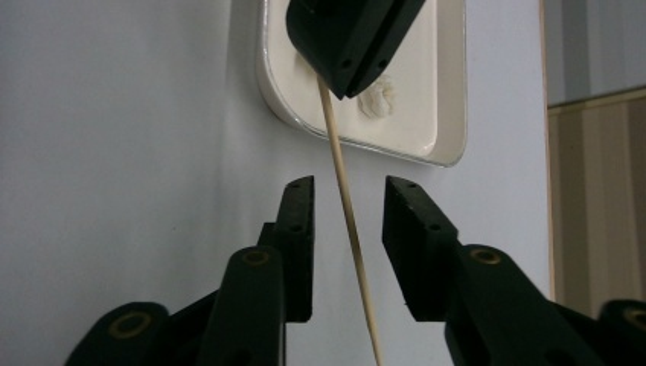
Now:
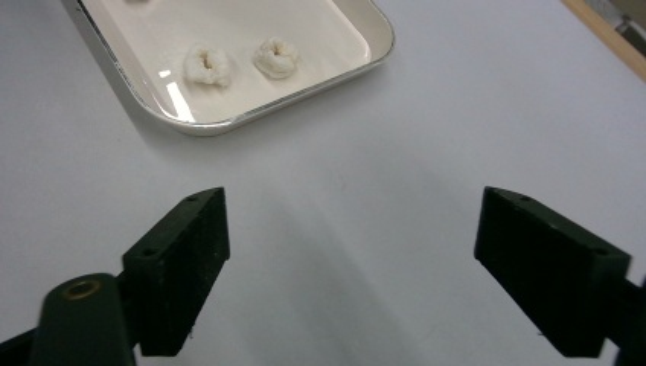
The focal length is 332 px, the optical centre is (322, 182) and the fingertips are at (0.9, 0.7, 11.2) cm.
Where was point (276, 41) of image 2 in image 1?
[390, 84]
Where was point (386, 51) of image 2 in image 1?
[448, 160]
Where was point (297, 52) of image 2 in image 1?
[396, 107]
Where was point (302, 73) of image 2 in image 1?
[383, 123]
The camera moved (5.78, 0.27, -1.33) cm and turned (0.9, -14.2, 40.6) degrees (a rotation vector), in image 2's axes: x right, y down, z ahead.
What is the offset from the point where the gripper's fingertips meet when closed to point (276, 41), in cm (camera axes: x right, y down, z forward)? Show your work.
Match in image 1: (390, 84)
Lens distortion: small
With the camera's turn undone = (390, 84) rotated by (-0.9, 14.2, -40.6) degrees = (388, 34)
Shift in x = 388 − 276 = 112 px
Pixels from centre = 388 − 322 = 66 px
Depth = (focal length × move right − pixels from centre × move ahead) ÷ shift = (332 × 5.78 − 66 × (-1.33)) ÷ 112 = (1918.96 − (-87.78)) ÷ 112 = 2006.74 ÷ 112 = 17.9 cm
Right of the camera = (x − centre x) × depth ÷ focal length = (276 − 322) × 17.9 ÷ 332 = -2.5 cm
Down from the camera = (y − centre y) × depth ÷ focal length = (41 − 182) × 17.9 ÷ 332 = -7.6 cm
Offset = (right, down, depth) − fingertips = (-2.5, -7.6, 17.9) − (0.9, 0.7, 11.2) = (-3.4, -8.3, 6.7) cm
If I closed now, would that point be between the fingertips? no
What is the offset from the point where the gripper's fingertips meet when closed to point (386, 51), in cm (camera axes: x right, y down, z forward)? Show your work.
Match in image 1: (448, 160)
Lens distortion: small
With the camera's turn undone = (448, 160) rotated by (-0.9, 14.2, -40.6) degrees = (495, 46)
Shift in x = 495 − 386 = 109 px
Pixels from centre = 495 − 322 = 173 px
Depth = (focal length × move right − pixels from centre × move ahead) ÷ shift = (332 × 5.78 − 173 × (-1.33)) ÷ 109 = (1918.96 − (-230.09)) ÷ 109 = 2149.05 ÷ 109 = 19.7 cm
Right of the camera = (x − centre x) × depth ÷ focal length = (386 − 322) × 19.7 ÷ 332 = 3.8 cm
Down from the camera = (y − centre y) × depth ÷ focal length = (51 − 182) × 19.7 ÷ 332 = -7.8 cm
Offset = (right, down, depth) − fingertips = (3.8, -7.8, 19.7) − (0.9, 0.7, 11.2) = (2.9, -8.5, 8.5) cm
If I closed now, would that point be between the fingertips? no
